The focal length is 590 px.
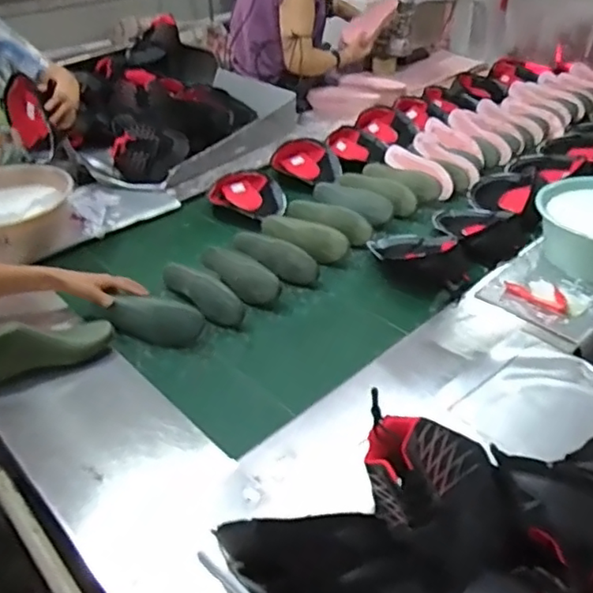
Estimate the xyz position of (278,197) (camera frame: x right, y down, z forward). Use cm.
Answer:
(-5.0, -27.8, 163.5)

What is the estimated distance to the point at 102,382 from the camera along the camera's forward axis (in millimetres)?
1107

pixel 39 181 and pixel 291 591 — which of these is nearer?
pixel 291 591

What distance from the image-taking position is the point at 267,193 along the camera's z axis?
1.660m

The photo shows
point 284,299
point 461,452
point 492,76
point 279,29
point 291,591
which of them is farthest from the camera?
point 492,76

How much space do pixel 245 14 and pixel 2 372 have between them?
144.8cm

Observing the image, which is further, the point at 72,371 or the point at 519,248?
the point at 519,248

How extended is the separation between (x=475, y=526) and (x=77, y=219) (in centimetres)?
121.7

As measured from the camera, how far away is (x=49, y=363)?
1102 mm

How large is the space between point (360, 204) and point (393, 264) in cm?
28.6

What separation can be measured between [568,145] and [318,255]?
98.8 centimetres

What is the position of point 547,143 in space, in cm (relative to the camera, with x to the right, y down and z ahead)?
(78.0, -48.0, 184.9)

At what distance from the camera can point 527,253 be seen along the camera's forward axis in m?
1.388

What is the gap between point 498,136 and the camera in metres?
1.781

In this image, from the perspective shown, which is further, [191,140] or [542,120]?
[542,120]

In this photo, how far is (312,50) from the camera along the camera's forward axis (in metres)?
1.992

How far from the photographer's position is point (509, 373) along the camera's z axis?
3.403 feet

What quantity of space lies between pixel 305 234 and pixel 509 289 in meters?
0.476

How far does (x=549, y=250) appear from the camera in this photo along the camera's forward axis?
1.332m

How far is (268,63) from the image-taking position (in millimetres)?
2028

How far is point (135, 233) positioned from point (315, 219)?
48.7 centimetres

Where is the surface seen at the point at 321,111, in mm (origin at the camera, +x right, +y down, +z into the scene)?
(93, -684, 2176)

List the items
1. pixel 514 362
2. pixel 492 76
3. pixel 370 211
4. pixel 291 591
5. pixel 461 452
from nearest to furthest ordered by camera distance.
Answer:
1. pixel 291 591
2. pixel 461 452
3. pixel 514 362
4. pixel 370 211
5. pixel 492 76
